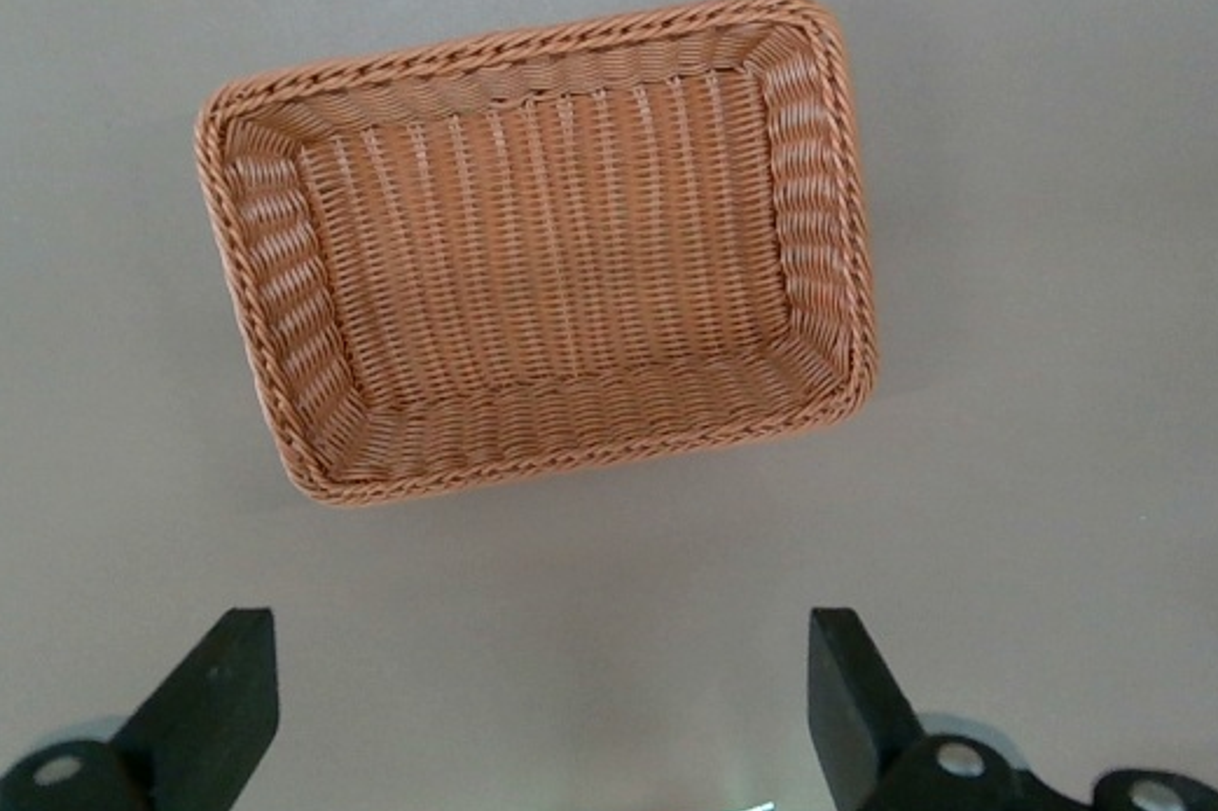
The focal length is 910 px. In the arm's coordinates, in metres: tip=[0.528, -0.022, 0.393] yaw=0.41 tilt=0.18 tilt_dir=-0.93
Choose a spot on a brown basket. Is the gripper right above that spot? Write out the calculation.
Brown basket: at (524, 253)
Where the gripper would land: (554, 219)
Error right in the image: about -0.019 m
Error up in the image: about -0.020 m
Image right, in the arm's axes = (cos(yaw), sin(yaw)) = (cos(0.41), sin(0.41)) = (0.917, 0.399)
Image up, in the arm's axes = (-sin(yaw), cos(yaw)) = (-0.399, 0.917)
Move = error right * image right + error up * image up = -0.019 * (0.917, 0.399) + (-0.020) * (-0.399, 0.917) = (-0.009, -0.026) m
New position = tip + move = (0.528, -0.022) + (-0.009, -0.026) = (0.519, -0.048) m
Distance to move = sqrt((-0.009)^2 + (-0.026)^2) = 0.028 m
Lined up (within 0.02 m)? 0.028 >= 0.02, so no
